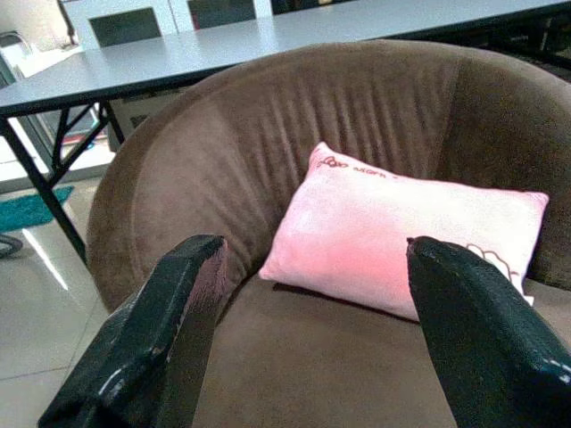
What's the depth of the spot at [316, 306] in this frame? A rough figure will do. Spell it out. Answer: twenty-four inches
I'd like the distance from the camera to the spot at [488, 152]. A rough figure will do. Spell it out. Answer: twenty-four inches
quick check: the spot at [499, 176] or the spot at [528, 231] closer to cam? Answer: the spot at [528, 231]
How far off is the spot at [435, 159] from whoever took this picture? A rough figure will do. Spell it out. Answer: twenty-seven inches
